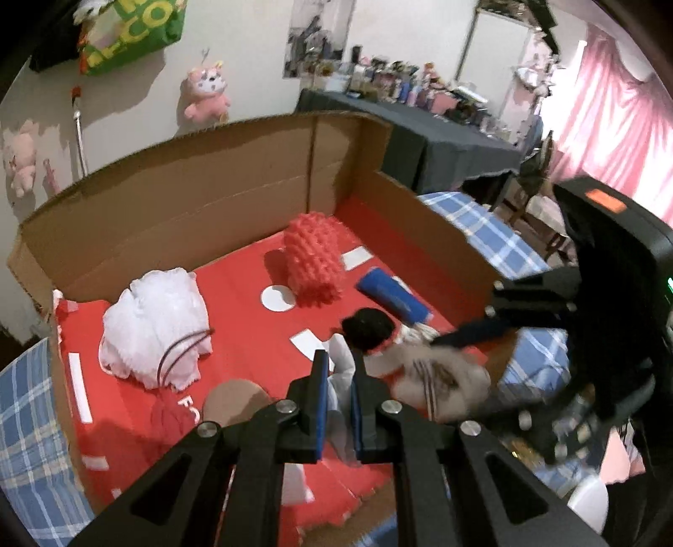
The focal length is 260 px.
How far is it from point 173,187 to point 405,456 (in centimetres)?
22.2

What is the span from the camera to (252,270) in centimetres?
24.9

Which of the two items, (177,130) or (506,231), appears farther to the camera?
(177,130)

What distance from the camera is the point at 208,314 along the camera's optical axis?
21.0cm

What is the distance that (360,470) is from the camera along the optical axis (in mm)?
152

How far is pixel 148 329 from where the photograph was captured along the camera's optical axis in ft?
0.432

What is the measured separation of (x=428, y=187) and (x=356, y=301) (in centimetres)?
64.9

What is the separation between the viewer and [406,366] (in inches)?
5.87

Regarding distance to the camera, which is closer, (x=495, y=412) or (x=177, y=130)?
(x=495, y=412)

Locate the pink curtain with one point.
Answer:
[610,105]

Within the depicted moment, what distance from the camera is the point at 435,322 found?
25.1 centimetres

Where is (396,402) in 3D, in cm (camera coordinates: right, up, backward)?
(2.0, -3.7, -8.0)

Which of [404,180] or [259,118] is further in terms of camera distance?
[404,180]

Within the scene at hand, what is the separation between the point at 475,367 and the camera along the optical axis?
138mm

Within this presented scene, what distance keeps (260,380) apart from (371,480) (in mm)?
112

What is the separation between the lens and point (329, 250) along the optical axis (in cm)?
22.0

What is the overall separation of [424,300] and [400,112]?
0.880m

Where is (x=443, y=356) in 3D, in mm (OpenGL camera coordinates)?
(67, -41, -150)
